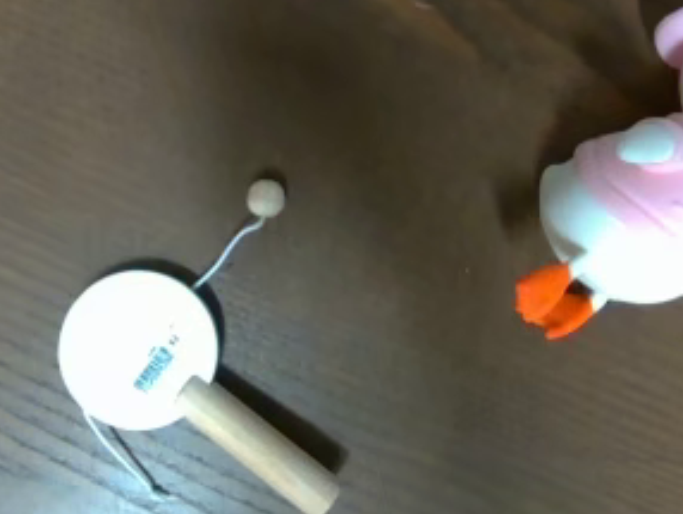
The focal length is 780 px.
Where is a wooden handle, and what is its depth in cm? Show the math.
Location: (223, 419)
Edges: (185, 389), (330, 502)
Size in the image = sqrt((330 - 185)**2 + (502 - 389)**2) = 184 px
True size ~ 5.8 cm
Distance from the camera = focal length * true size / size in the image = 780 * 5.8 / 184 = 24.6 cm
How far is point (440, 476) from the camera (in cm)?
26.0
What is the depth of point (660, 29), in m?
0.24
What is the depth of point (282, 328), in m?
0.26
